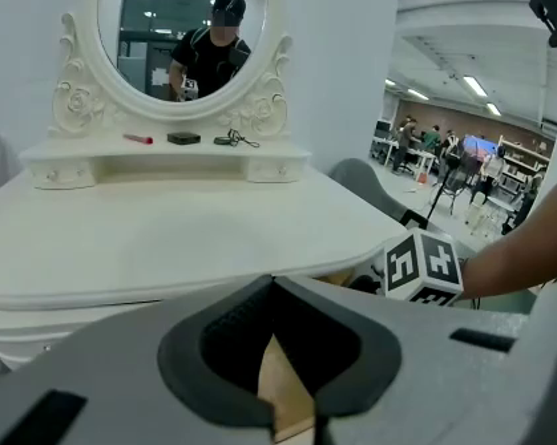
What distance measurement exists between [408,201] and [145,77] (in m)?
4.055

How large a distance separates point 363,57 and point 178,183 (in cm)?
80.2

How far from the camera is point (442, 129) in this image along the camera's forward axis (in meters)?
3.948

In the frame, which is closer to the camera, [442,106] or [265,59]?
[265,59]

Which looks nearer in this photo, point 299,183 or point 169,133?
point 169,133

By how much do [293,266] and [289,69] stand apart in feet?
1.833

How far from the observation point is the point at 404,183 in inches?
163.91

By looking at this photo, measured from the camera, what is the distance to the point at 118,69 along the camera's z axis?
32.6 centimetres

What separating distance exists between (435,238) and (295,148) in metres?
0.471

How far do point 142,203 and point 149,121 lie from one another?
23.7cm

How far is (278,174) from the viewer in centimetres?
53.9

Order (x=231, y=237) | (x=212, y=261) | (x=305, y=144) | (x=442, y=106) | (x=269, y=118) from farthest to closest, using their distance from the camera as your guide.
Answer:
(x=442, y=106) > (x=305, y=144) > (x=269, y=118) > (x=231, y=237) > (x=212, y=261)

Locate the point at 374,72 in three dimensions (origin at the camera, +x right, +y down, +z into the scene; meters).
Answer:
(0.412, -0.600, 0.640)

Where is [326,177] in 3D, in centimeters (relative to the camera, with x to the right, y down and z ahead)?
(16.7, -15.3, 67.4)

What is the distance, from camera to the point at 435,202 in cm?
251.7

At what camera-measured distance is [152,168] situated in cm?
46.3

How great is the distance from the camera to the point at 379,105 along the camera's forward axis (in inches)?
29.74

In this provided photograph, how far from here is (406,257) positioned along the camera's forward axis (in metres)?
0.212

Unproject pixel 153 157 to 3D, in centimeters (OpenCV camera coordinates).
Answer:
(-32.5, -15.9, 44.5)

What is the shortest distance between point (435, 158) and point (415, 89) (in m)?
1.882

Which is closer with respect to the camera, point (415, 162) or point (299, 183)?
point (299, 183)

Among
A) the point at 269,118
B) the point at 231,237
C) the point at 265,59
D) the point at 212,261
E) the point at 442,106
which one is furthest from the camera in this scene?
the point at 442,106

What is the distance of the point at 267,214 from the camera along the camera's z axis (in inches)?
16.46
